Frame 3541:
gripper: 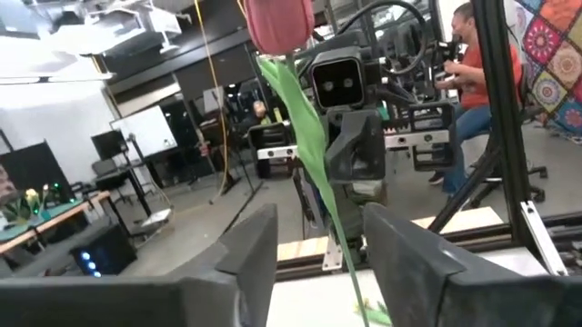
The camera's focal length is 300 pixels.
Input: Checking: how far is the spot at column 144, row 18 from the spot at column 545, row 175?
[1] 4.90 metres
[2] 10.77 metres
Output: 1
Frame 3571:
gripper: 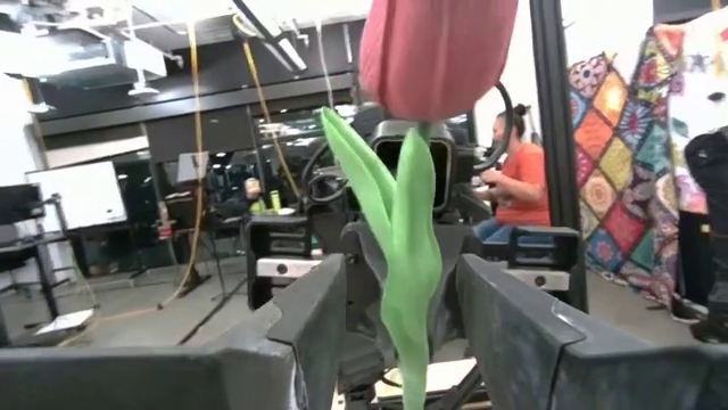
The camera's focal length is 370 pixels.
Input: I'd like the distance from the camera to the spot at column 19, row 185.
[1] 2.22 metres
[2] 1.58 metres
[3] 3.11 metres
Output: 3
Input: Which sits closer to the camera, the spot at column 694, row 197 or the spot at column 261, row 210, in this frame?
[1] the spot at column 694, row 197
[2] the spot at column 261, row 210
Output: 1
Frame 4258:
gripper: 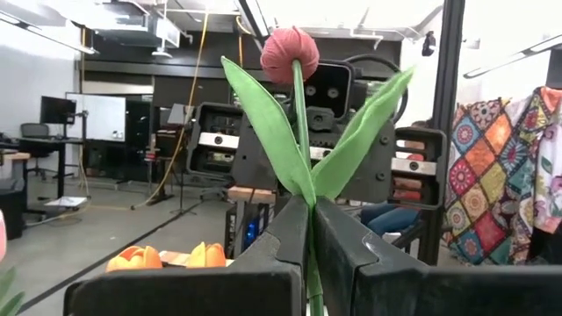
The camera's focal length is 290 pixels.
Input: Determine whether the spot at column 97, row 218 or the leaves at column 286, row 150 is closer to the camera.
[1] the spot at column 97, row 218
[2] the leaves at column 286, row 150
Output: 2
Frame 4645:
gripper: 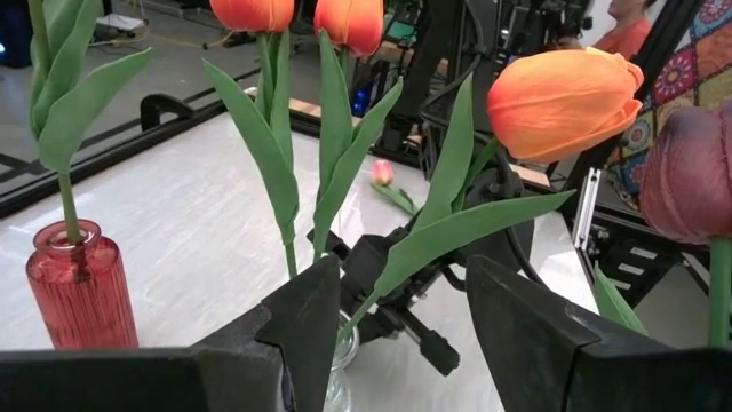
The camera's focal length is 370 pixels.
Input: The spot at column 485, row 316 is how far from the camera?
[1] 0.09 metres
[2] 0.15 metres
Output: 1
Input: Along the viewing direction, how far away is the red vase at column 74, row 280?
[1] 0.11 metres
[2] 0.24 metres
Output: 2
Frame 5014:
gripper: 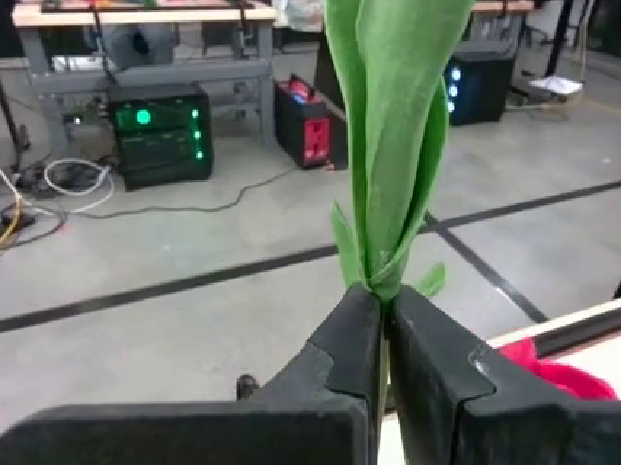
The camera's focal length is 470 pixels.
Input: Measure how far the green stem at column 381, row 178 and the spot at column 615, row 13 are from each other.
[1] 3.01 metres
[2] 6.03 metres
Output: 2
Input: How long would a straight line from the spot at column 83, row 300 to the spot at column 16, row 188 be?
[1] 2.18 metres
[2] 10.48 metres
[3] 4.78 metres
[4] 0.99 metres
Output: 4
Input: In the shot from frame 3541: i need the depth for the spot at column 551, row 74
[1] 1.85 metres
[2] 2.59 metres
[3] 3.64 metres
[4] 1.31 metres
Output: 2
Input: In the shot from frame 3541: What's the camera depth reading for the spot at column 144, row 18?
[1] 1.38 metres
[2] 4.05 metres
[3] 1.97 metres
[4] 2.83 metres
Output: 2
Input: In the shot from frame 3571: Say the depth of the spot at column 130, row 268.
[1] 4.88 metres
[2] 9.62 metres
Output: 1
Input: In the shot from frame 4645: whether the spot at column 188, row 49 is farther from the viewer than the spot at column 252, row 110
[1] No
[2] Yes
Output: 2
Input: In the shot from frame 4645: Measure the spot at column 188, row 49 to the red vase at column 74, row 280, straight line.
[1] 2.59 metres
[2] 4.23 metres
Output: 2
